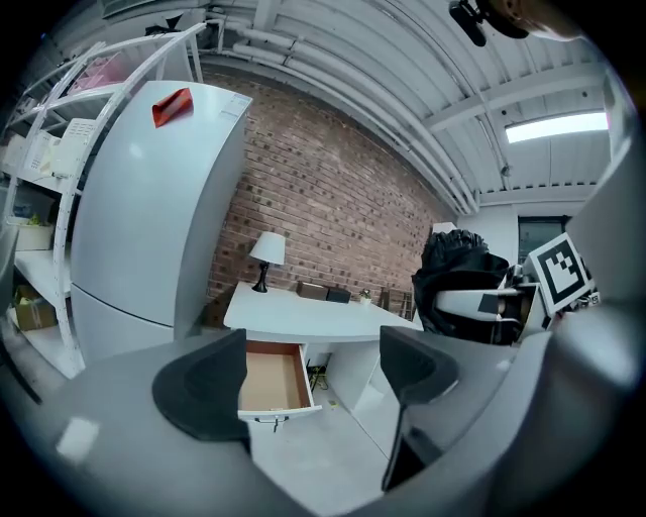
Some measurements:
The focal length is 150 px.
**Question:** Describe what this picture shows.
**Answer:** A wide-angle view from a gripper shows a room with a brick wall, a white desk with a lamp on it, a tall pale refrigerator, white shelves on the left and a black plastic bag on the right.

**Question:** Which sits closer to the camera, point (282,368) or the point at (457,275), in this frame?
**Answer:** The point at (457,275)

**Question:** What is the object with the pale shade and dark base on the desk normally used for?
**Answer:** It is a lamp, used for giving light.

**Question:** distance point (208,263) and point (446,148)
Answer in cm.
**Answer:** 307.9 cm

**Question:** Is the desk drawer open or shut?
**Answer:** The desk drawer is open.

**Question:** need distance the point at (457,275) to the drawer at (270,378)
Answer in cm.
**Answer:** 72.0 cm

